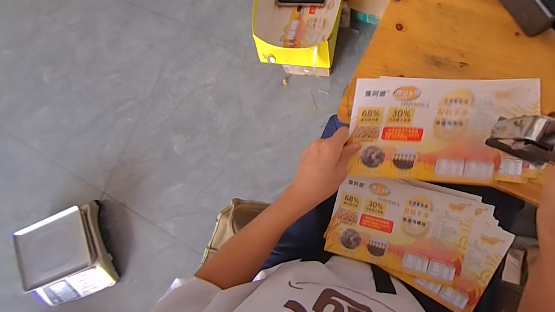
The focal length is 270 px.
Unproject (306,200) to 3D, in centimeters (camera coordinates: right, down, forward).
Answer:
(3.9, 6.0, 35.7)

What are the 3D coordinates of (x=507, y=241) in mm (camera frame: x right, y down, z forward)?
(340, 126, 384)

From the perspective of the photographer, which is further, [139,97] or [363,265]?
[139,97]

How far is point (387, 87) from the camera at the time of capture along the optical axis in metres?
0.337

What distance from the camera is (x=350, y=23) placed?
932 mm

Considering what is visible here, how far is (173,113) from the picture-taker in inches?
43.52

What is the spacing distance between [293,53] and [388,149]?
492 millimetres

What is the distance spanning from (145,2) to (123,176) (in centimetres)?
73.2

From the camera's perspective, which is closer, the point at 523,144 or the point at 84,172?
the point at 523,144

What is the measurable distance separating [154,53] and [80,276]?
3.075 ft

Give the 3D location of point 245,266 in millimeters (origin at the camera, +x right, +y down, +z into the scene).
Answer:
(-44, 153, 373)

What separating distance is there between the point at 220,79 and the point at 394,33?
0.773 metres

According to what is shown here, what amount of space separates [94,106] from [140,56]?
11.80 inches

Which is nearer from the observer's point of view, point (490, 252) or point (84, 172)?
point (490, 252)

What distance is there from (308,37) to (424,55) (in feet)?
1.549

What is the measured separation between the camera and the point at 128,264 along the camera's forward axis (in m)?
1.146

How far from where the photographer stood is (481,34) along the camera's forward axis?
0.394 meters

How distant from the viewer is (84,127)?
1225mm

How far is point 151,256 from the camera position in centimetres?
111.5

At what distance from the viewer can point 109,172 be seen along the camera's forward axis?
1.149m

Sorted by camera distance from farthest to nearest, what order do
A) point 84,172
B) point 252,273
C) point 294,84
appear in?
point 84,172
point 294,84
point 252,273

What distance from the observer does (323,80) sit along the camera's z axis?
3.145 ft

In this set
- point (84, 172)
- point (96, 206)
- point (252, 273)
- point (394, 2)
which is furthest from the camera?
point (84, 172)
